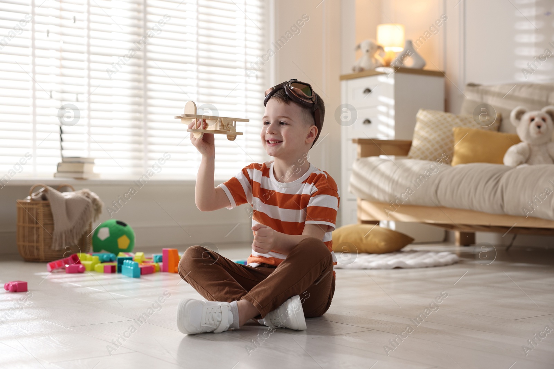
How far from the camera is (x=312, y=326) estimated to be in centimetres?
121

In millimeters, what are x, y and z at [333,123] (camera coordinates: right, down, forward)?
(405, -436, 4016)

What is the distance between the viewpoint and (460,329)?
1190mm

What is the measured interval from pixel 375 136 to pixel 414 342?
97.0 inches

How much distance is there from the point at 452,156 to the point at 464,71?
819 mm

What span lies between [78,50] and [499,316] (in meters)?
2.67

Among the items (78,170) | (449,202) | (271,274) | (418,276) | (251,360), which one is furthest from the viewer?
(78,170)

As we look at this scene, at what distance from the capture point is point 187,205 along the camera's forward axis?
3467mm

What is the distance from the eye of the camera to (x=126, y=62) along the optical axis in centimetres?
330

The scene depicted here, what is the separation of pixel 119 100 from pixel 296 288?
2446 millimetres

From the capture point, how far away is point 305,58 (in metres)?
3.93

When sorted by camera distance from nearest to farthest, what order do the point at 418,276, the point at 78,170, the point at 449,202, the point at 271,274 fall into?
the point at 271,274 < the point at 418,276 < the point at 449,202 < the point at 78,170

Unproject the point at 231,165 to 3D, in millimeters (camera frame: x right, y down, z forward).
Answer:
(-302, -125, 3670)

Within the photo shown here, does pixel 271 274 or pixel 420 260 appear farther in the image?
pixel 420 260

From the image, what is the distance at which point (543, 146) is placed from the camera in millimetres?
2580

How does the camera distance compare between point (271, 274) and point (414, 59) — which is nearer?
point (271, 274)

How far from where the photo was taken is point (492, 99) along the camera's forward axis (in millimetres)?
3129

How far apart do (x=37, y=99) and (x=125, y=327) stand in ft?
7.18

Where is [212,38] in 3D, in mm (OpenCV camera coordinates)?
(-422, -952, 3646)

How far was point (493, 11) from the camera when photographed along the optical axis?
3389mm

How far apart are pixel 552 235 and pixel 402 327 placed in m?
1.84

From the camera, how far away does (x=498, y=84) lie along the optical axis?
3281 millimetres
